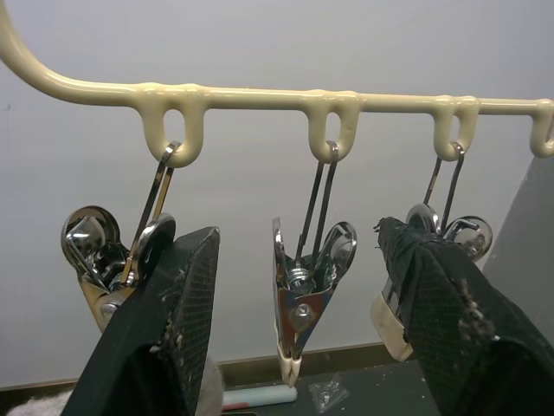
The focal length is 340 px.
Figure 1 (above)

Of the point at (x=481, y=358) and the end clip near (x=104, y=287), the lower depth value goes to the point at (x=481, y=358).
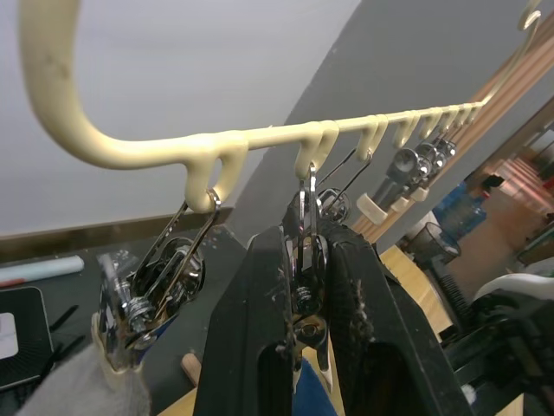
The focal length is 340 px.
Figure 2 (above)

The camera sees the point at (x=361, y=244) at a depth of 8.2 centimetres.
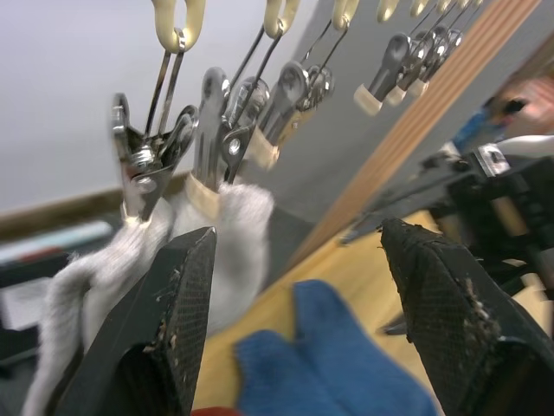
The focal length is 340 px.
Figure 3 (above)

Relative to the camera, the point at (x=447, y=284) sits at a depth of 6.8 centimetres.
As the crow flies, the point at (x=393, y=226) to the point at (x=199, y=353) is 6.1 centimetres.
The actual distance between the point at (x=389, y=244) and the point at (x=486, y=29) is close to 44.5 centimetres.
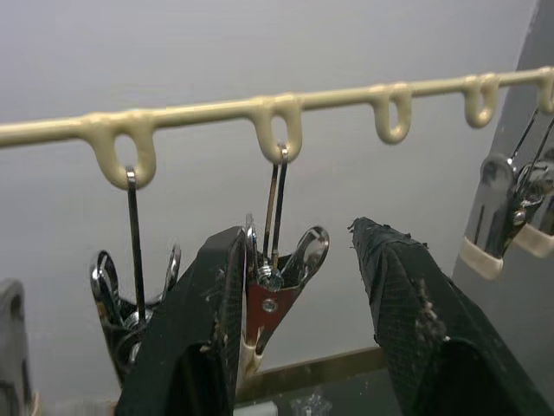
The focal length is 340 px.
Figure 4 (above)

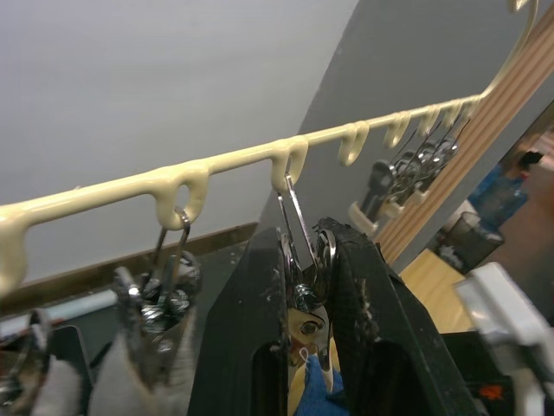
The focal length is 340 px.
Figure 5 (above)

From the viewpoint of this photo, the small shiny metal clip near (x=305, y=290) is 9.1 centimetres away.
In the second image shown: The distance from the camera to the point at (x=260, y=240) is 8.4 centimetres.
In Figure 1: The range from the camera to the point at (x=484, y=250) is 16.0 centimetres.
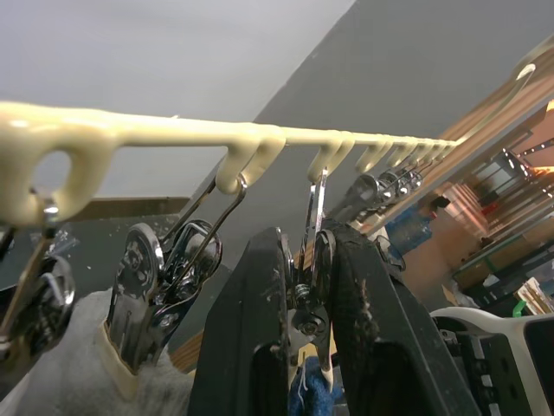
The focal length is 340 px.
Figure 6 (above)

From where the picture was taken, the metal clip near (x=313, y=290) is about 9.1 centimetres away.
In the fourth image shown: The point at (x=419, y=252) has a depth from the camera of 7.9 centimetres.
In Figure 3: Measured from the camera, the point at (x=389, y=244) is 9.7 centimetres away.
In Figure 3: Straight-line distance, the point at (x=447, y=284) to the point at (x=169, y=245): 6.1 centimetres.
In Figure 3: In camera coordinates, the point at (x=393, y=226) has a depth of 9.7 centimetres.
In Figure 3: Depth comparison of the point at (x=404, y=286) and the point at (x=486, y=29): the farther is the point at (x=486, y=29).
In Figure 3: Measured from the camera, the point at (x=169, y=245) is 8.1 centimetres away.
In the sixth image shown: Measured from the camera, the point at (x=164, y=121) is 7.0 centimetres away.
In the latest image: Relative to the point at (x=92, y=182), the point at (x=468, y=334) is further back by 8.7 centimetres.
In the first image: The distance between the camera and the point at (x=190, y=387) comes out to 6.7 centimetres.
